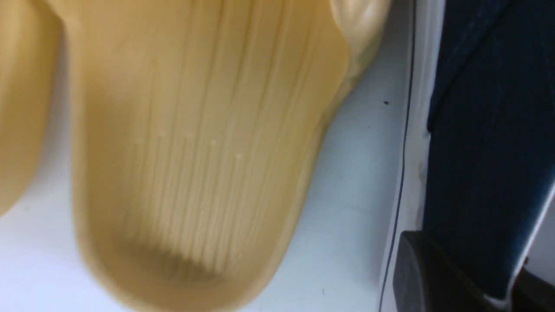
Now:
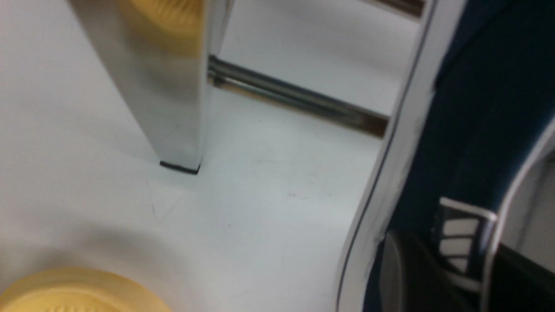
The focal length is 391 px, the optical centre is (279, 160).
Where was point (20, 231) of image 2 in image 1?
out of view
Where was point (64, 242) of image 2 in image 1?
out of view
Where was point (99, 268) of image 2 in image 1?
out of view
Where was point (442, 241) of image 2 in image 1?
on the gripper
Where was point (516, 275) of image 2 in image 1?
on the gripper
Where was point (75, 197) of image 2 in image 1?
out of view
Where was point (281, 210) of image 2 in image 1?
out of view
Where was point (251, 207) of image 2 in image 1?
out of view
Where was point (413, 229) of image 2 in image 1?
on the gripper
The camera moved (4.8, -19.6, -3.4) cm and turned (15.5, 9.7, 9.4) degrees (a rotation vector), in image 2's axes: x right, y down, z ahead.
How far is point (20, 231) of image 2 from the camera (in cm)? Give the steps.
Same point in image 1: out of view, so can't triangulate
Depth ≈ 20.4 cm
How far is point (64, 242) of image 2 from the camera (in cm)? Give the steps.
Same point in image 1: out of view, so can't triangulate
Depth ≈ 20.7 cm
